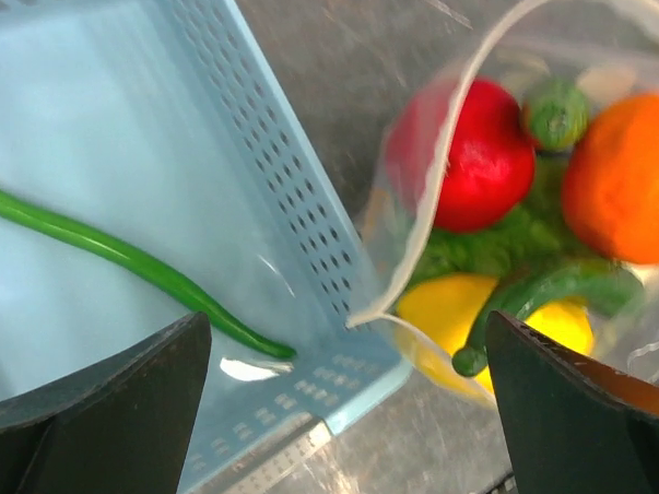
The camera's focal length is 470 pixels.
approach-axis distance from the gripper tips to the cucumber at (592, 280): 36 millimetres
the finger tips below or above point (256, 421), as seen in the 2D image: above
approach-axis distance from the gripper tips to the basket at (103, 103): 179 millimetres
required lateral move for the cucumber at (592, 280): right
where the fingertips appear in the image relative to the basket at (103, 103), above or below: below
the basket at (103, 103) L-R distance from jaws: left 151 millimetres
